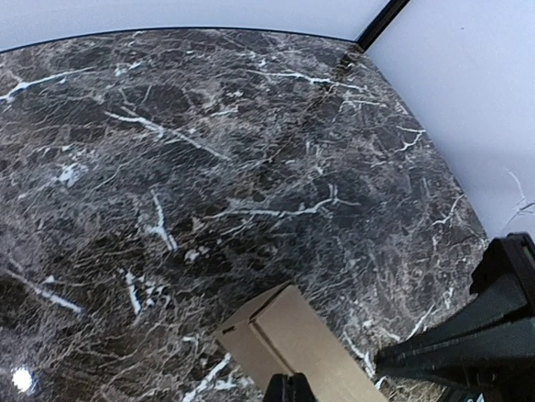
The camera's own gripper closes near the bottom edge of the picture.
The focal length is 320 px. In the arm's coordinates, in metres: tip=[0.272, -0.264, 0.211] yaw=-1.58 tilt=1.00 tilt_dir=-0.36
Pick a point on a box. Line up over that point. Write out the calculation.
Box: pixel (276, 333)
Spot straight below the gripper: (187, 375)
Offset right in the picture ≈ 0.046 m
Offset up in the picture ≈ 0.033 m
Picture right, in the arm's axes = (cos(yaw), sin(yaw)) = (cos(-1.58), sin(-1.58)) = (-0.009, -1.000)
Picture up, in the arm's axes = (-sin(yaw), cos(yaw)) = (1.000, -0.009)
Move = offset right · picture right + offset up · picture up = 0.046 · (-0.009, -1.000) + 0.033 · (1.000, -0.009) = (0.033, -0.046) m
New position = tip + move = (0.272, -0.264) + (0.033, -0.046) = (0.305, -0.310) m
Length of the move = √(0.033² + (-0.046)²) = 0.057 m
Lined up before moving (within 0.02 m)? 0.057 ≥ 0.02, so no
